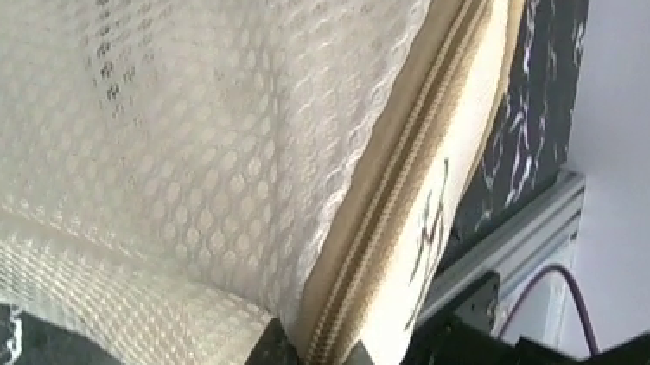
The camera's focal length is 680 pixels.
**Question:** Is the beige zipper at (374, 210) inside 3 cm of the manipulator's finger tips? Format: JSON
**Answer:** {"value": false}

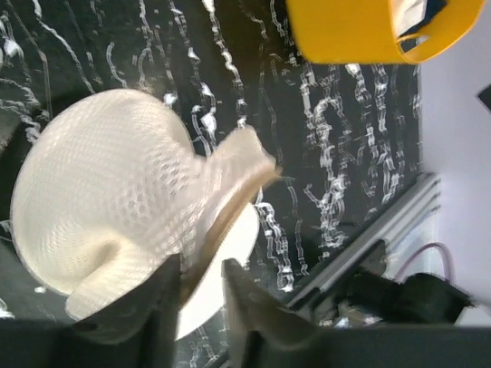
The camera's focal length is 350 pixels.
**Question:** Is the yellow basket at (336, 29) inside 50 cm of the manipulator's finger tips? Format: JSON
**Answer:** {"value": true}

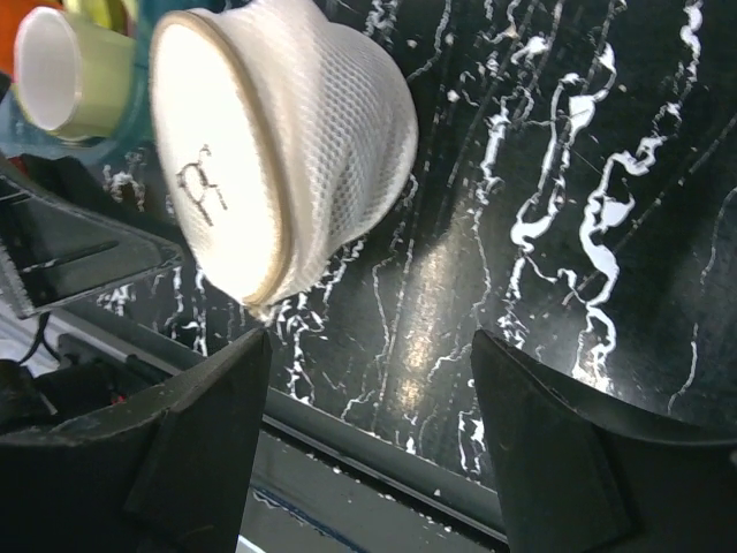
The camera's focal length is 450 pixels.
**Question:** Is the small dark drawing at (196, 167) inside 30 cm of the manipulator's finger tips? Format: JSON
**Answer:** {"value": true}

